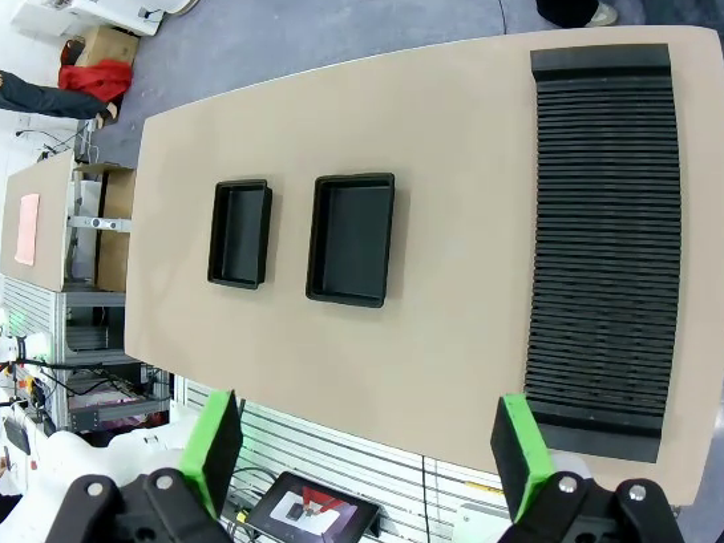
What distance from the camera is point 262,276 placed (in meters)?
0.81

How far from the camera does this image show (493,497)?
2.322 feet

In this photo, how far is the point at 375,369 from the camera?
692 mm

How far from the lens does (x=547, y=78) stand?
0.53 m

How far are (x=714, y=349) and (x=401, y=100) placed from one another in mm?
548

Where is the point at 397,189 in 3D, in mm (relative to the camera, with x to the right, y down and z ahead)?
(52, -119, 681)

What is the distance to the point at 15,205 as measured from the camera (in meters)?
2.12

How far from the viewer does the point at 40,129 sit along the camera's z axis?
2.88m

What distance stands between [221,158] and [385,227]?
1.402 feet

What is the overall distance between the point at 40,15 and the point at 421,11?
259.9 cm

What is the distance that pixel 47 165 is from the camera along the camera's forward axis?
185.0 cm

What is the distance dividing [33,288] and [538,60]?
7.392 ft

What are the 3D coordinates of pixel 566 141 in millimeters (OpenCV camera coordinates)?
(249, -159, 528)

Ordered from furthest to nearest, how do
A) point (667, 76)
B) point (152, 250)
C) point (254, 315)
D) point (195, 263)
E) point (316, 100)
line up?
point (152, 250), point (195, 263), point (254, 315), point (316, 100), point (667, 76)

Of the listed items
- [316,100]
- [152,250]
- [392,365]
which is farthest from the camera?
[152,250]

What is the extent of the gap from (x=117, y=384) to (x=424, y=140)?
241.0 centimetres

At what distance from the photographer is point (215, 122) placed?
0.92 m

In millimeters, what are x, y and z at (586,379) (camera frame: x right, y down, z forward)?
(263, 126, 504)

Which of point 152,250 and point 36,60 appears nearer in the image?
point 152,250

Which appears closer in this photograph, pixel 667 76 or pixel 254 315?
pixel 667 76

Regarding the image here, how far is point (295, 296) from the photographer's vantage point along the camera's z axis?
30.68 inches

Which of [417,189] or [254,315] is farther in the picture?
[254,315]

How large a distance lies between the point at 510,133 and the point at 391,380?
0.38 metres
